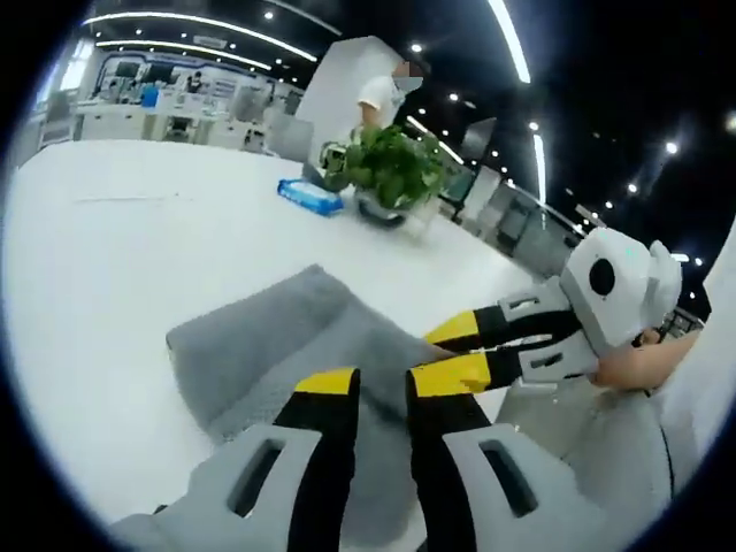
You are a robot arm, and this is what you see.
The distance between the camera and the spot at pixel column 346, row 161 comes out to 63.3 cm.
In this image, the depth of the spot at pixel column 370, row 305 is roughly 34.8 cm.
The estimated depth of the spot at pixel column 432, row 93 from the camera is 398.9 cm.
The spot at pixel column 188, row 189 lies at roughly 37.2 cm from the camera.
